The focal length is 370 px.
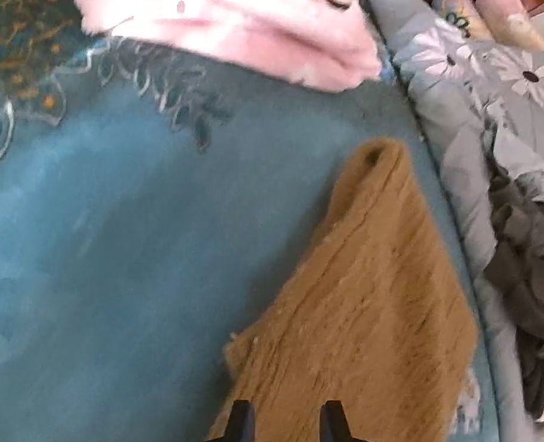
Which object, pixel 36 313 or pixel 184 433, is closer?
pixel 36 313

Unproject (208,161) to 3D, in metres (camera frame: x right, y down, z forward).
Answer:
(-0.040, -0.039, 0.227)

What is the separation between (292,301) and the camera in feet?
0.656

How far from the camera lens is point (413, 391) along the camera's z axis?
23.0 cm

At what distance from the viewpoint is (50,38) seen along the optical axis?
17.1 centimetres

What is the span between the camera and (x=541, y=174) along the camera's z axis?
0.565 metres

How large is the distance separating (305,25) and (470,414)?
497 mm

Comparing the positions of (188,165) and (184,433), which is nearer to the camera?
(184,433)

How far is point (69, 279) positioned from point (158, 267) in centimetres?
4.8

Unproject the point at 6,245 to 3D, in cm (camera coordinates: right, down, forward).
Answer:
(-11.8, 0.3, 13.2)

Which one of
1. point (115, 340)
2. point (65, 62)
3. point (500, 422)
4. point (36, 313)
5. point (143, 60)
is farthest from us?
point (500, 422)

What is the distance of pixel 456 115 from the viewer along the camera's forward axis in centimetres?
48.9

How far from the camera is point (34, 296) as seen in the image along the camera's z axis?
0.135 meters

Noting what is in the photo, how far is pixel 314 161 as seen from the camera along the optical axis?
1.000 feet

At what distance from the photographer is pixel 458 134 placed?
1.588 feet

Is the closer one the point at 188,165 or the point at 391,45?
the point at 188,165

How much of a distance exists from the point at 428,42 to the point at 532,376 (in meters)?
0.563

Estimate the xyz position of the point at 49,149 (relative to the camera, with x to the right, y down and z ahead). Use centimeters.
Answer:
(-11.1, -4.3, 15.8)

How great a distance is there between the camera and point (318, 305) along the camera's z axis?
20.7 centimetres

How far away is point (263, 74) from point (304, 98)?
0.048 m

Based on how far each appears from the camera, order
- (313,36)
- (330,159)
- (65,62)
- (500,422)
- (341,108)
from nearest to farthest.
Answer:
1. (65,62)
2. (313,36)
3. (330,159)
4. (341,108)
5. (500,422)

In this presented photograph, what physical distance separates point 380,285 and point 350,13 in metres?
0.260

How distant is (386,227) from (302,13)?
18.3cm
